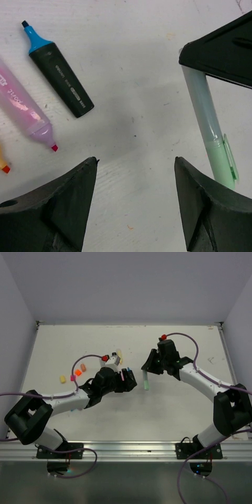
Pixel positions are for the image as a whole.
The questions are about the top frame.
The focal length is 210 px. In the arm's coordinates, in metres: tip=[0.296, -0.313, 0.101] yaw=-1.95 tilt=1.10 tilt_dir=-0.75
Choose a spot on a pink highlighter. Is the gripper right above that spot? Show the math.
Pink highlighter: at (18, 100)
Spot straight below the gripper: (91, 159)
Error right in the image: about -0.073 m
Error up in the image: about 0.051 m
Image right, in the arm's axes = (cos(yaw), sin(yaw)) = (cos(-1.95), sin(-1.95)) = (-0.370, -0.929)
Image up, in the arm's axes = (-sin(yaw), cos(yaw)) = (0.929, -0.370)
Move = error right * image right + error up * image up = -0.073 * (-0.370, -0.929) + 0.051 * (0.929, -0.370) = (0.074, 0.049) m
New position = tip + move = (0.296, -0.313) + (0.074, 0.049) = (0.370, -0.264) m
Distance to move = sqrt(0.074^2 + 0.049^2) = 0.089 m
Lined up (within 0.02 m)? 0.089 >= 0.02, so no
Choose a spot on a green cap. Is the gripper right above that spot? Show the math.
Green cap: at (223, 160)
Spot straight below the gripper: (91, 159)
Error right in the image: about 0.053 m
Error up in the image: about 0.001 m
Image right, in the arm's axes = (cos(yaw), sin(yaw)) = (cos(-1.95), sin(-1.95)) = (-0.370, -0.929)
Image up, in the arm's axes = (-sin(yaw), cos(yaw)) = (0.929, -0.370)
Move = error right * image right + error up * image up = 0.053 * (-0.370, -0.929) + 0.001 * (0.929, -0.370) = (-0.019, -0.050) m
New position = tip + move = (0.296, -0.313) + (-0.019, -0.050) = (0.277, -0.363) m
Distance to move = sqrt((-0.019)^2 + (-0.050)^2) = 0.053 m
Lined up (within 0.02 m)? 0.053 >= 0.02, so no
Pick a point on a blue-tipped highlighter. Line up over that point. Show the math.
Blue-tipped highlighter: at (58, 69)
Spot straight below the gripper: (91, 159)
Error right in the image: about -0.044 m
Error up in the image: about 0.086 m
Image right, in the arm's axes = (cos(yaw), sin(yaw)) = (cos(-1.95), sin(-1.95)) = (-0.370, -0.929)
Image up, in the arm's axes = (-sin(yaw), cos(yaw)) = (0.929, -0.370)
Move = error right * image right + error up * image up = -0.044 * (-0.370, -0.929) + 0.086 * (0.929, -0.370) = (0.096, 0.009) m
New position = tip + move = (0.296, -0.313) + (0.096, 0.009) = (0.392, -0.304) m
Distance to move = sqrt(0.096^2 + 0.009^2) = 0.096 m
Lined up already (within 0.02 m)? 0.096 >= 0.02, so no
